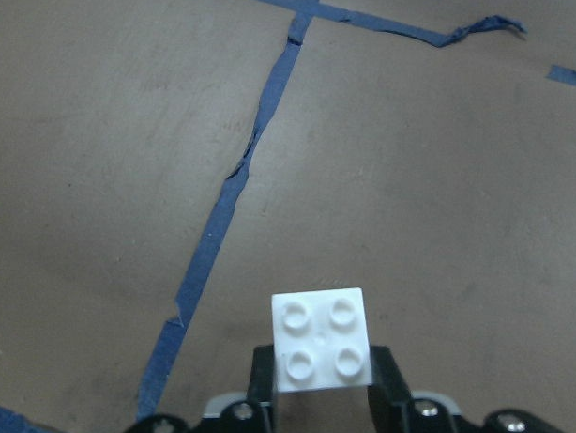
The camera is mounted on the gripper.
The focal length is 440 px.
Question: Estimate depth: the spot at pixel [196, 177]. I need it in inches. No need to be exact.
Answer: 8in.

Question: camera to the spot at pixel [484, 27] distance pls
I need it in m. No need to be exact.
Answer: 0.24m.

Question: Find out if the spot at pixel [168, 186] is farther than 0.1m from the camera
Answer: Yes.

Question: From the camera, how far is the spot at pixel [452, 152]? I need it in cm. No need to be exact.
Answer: 21cm.

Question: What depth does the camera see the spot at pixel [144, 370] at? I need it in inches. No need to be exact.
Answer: 7in.

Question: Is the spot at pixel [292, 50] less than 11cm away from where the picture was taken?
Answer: No.

